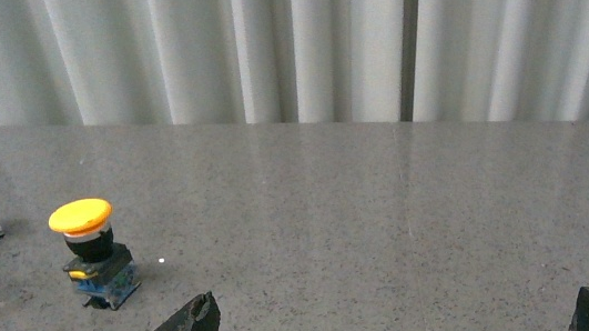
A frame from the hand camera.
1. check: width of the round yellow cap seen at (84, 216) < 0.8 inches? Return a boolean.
false
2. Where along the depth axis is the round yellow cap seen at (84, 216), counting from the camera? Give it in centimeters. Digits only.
31
